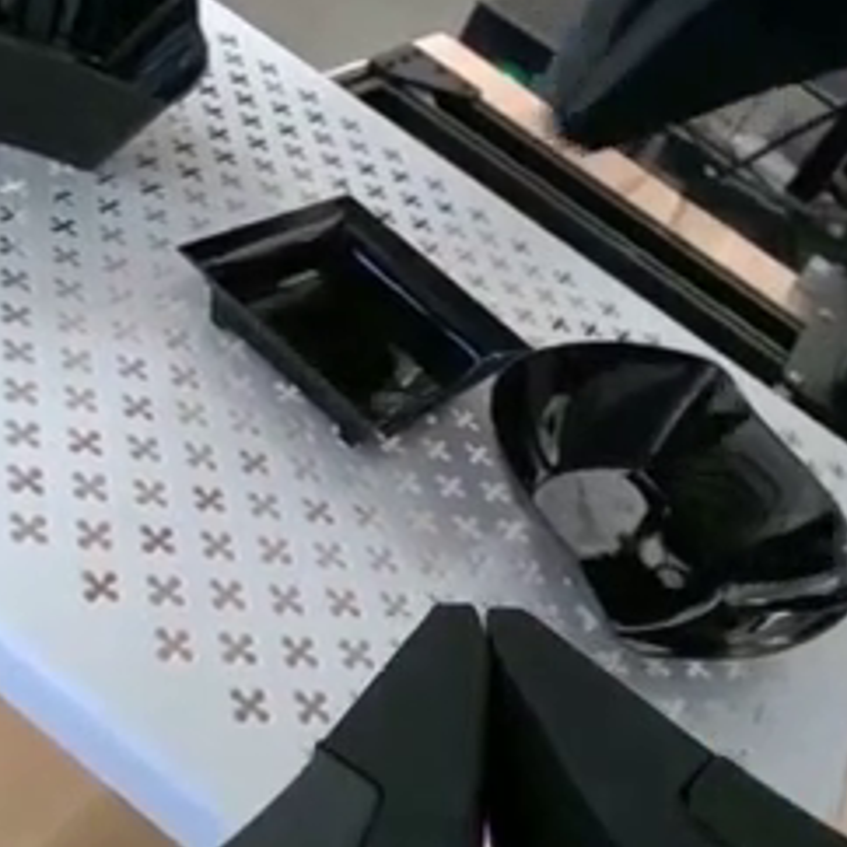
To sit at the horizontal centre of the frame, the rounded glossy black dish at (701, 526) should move left.
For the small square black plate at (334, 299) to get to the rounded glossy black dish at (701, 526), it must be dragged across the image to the right.
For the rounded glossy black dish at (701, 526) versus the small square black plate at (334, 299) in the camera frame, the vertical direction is down.
